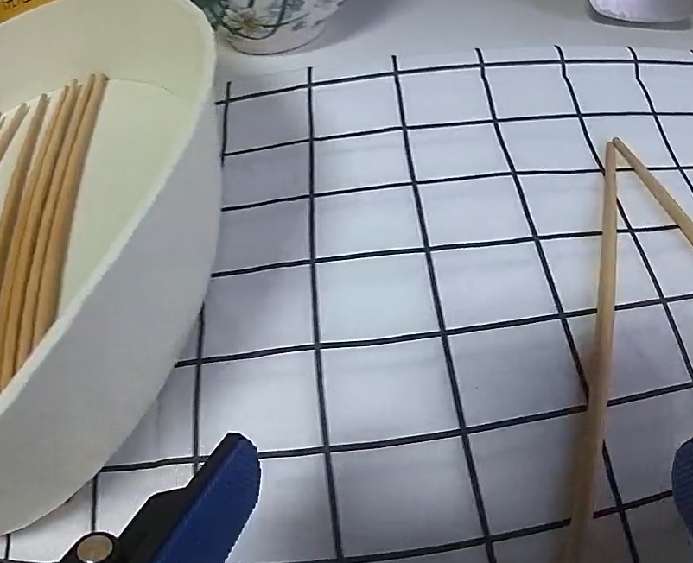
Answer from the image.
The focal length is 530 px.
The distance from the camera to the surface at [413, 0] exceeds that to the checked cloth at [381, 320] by 151 mm.
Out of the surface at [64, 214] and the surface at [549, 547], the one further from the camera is the surface at [64, 214].
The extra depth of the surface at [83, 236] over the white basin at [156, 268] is 63 mm.
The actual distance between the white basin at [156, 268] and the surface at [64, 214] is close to 102 mm.
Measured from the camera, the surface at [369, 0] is 356 mm away.
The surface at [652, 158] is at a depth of 238 mm.
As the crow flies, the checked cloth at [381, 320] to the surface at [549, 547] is 102 mm.
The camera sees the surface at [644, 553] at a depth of 138 mm.
